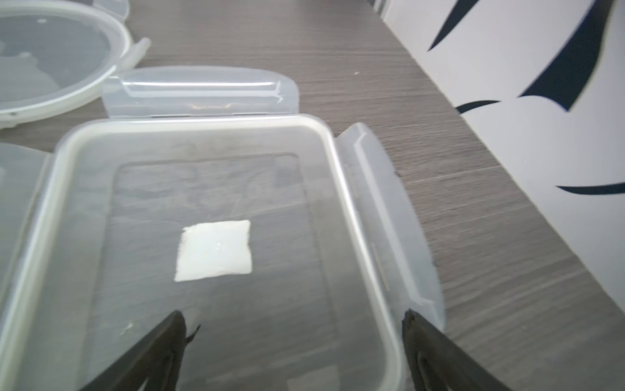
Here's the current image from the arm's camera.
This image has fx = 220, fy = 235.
camera depth of the square lid at 209,209	136 mm.
Euclidean distance the square lid at 209,209 to the spot at 490,232	200 mm.
the spot at 268,153 vs the spot at 243,294 nearer	The spot at 243,294.
